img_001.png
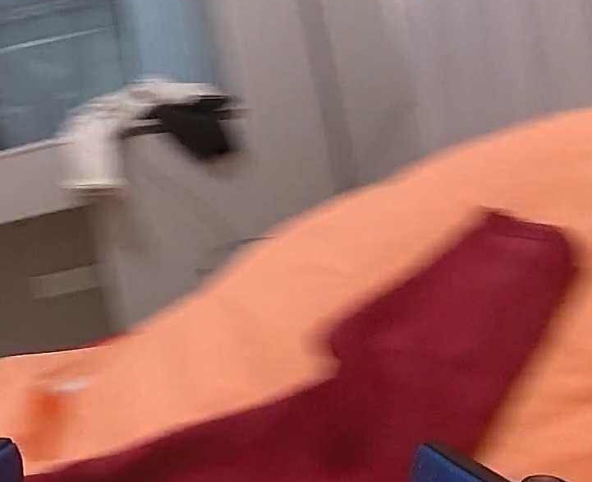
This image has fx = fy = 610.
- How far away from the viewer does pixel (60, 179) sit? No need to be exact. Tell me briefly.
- 162 cm or so.
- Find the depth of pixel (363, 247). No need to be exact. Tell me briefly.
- Maybe 35 cm.
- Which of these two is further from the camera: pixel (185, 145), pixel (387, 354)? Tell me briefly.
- My answer is pixel (185, 145).
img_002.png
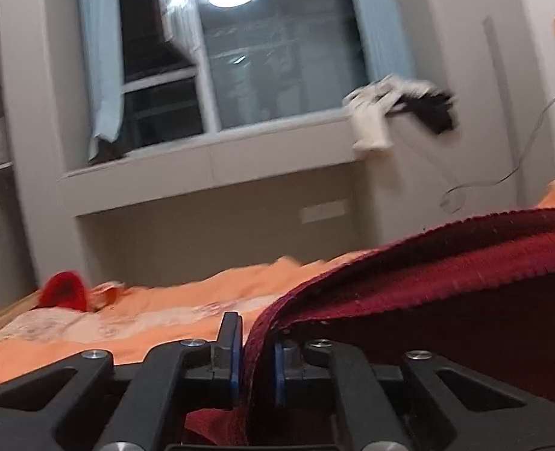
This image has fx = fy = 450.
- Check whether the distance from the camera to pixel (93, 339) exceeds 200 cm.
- no
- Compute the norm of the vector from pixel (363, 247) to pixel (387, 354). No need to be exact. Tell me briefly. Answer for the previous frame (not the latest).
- Roughly 11 cm in a straight line.
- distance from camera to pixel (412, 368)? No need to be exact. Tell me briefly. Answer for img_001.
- It's about 24 cm away.
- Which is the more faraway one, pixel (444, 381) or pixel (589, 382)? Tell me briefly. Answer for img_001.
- Pixel (444, 381) is the more distant one.
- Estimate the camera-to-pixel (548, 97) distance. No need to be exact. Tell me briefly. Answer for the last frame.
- 192 cm, roughly.
